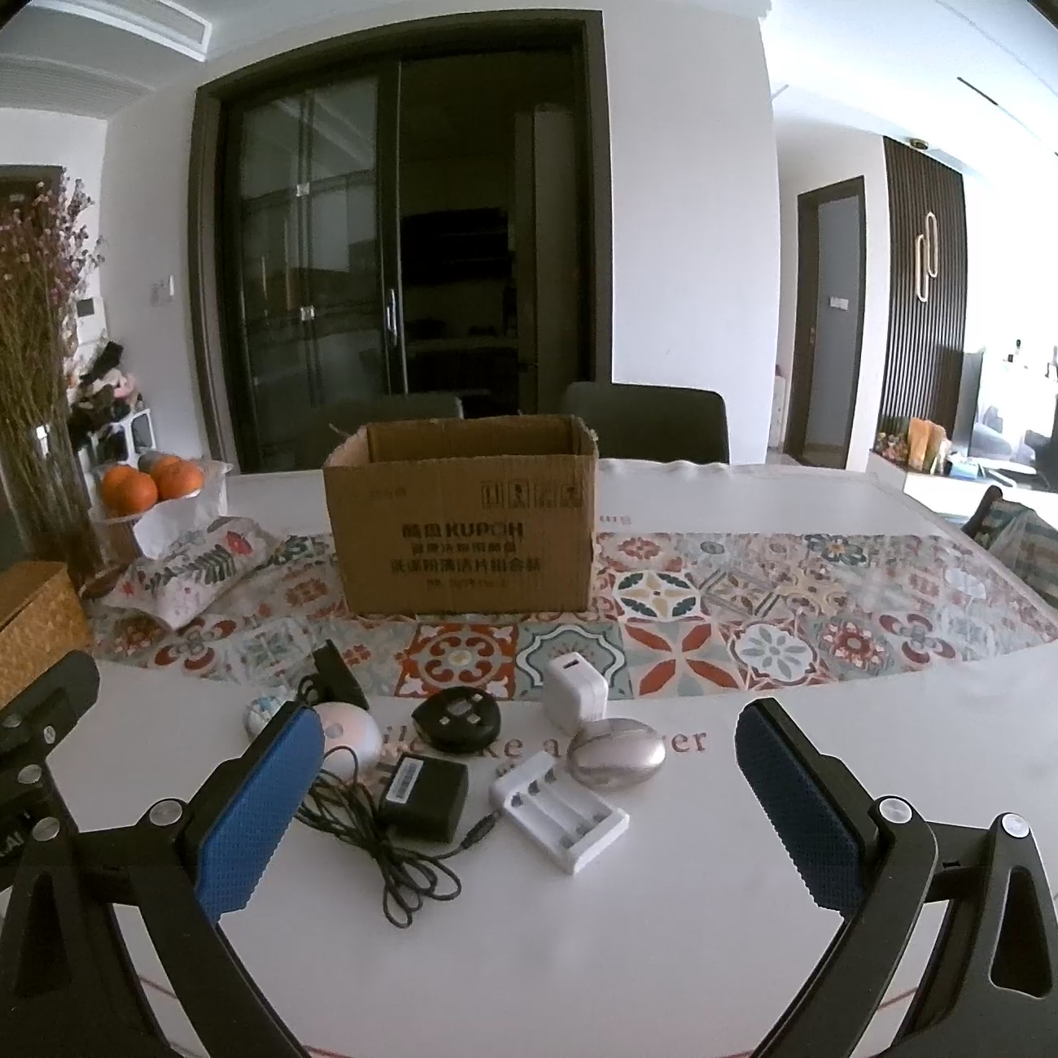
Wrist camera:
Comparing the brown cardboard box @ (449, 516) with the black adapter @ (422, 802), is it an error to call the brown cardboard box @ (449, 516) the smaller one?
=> Yes
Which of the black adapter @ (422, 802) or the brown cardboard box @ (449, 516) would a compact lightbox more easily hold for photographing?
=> The black adapter
